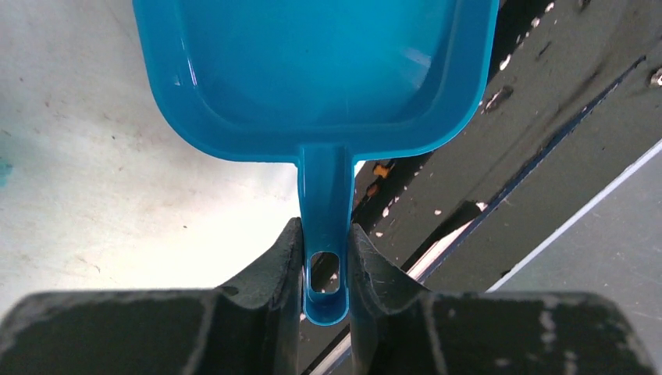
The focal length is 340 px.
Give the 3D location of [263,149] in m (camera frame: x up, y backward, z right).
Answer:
(0.015, -0.124, -0.026)

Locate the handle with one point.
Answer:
(325, 250)

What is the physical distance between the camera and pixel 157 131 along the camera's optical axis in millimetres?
159

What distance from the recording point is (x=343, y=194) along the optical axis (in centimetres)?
12.9

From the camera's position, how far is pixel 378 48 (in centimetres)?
13.4

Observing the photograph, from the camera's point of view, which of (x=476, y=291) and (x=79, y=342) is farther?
(x=476, y=291)

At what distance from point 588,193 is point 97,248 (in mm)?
302

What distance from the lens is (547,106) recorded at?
0.573 ft

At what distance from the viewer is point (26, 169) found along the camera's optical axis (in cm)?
16.2

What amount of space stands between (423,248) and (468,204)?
0.044 meters

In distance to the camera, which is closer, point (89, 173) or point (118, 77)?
point (118, 77)

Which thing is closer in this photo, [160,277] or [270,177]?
[270,177]

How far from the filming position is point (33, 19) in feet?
0.418

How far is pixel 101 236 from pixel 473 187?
219mm

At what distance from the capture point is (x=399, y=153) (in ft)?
0.410

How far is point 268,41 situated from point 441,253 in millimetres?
175

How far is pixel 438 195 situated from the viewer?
0.201m

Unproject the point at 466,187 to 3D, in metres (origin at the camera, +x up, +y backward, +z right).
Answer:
(0.001, -0.200, 0.080)
